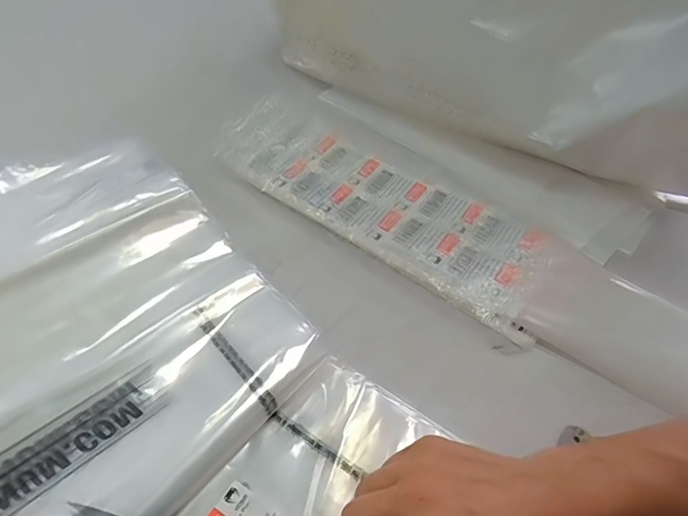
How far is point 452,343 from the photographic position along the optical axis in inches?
15.17

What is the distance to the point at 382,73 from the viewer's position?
524 mm

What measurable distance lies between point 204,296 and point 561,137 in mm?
354

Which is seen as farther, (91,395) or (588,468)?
(91,395)

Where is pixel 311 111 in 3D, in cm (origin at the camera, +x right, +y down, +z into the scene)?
(-3.7, -17.3, 56.1)

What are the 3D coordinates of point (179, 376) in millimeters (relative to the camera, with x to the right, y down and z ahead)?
(-120, 87, 352)

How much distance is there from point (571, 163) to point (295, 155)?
0.907ft

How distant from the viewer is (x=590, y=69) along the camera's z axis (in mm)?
421

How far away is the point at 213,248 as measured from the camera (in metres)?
0.420

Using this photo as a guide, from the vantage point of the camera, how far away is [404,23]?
0.481 m

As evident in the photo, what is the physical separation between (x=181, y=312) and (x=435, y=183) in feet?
0.881

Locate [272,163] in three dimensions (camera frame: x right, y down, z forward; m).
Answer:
(-0.072, -0.096, 0.485)

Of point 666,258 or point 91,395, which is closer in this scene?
point 91,395

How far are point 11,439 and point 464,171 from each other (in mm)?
433

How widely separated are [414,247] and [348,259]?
6.2 cm

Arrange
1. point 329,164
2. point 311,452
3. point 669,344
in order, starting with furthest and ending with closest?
point 329,164, point 669,344, point 311,452

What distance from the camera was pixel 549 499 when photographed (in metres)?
0.255

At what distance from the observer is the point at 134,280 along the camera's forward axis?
397 millimetres

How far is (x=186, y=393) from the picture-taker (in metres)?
0.341

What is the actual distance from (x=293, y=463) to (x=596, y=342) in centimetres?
25.1

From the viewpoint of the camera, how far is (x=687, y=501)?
0.247 metres

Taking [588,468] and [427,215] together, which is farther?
[427,215]

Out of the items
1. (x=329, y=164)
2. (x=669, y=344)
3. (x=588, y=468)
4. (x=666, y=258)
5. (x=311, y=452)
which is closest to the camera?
(x=588, y=468)
